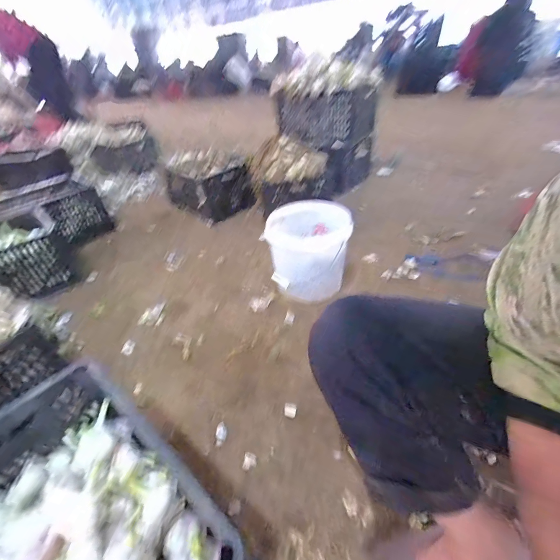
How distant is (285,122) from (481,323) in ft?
5.360

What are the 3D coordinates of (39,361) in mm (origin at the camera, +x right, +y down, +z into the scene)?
(-577, 196, 691)

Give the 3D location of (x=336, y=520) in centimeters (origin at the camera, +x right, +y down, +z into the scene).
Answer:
(9.5, 40.5, 48.5)

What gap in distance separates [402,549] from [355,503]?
87 mm

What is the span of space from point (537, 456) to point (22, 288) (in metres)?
1.370

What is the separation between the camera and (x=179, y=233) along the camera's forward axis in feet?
5.326

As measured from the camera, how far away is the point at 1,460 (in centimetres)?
48.9

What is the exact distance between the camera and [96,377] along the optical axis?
1.675ft

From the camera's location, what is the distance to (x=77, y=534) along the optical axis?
1.296 ft

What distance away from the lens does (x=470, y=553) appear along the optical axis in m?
0.412

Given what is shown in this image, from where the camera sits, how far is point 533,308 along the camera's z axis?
22.1 cm

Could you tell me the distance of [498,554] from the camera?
40.5 cm

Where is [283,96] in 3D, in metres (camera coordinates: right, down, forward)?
(0.017, -0.926, 1.527)

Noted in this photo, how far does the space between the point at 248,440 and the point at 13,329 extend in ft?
1.955

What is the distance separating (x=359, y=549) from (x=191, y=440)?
36.4 cm

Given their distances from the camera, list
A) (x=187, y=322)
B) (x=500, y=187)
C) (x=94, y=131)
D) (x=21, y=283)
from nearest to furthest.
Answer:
(x=187, y=322) → (x=21, y=283) → (x=500, y=187) → (x=94, y=131)

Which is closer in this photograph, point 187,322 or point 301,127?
point 187,322

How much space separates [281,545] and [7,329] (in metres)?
0.723

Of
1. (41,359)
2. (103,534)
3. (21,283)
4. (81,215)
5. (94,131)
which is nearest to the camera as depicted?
(103,534)

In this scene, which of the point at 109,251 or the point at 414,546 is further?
the point at 109,251

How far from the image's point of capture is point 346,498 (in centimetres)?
50.9

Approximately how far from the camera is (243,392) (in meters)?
0.695

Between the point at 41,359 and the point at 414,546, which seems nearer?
the point at 414,546
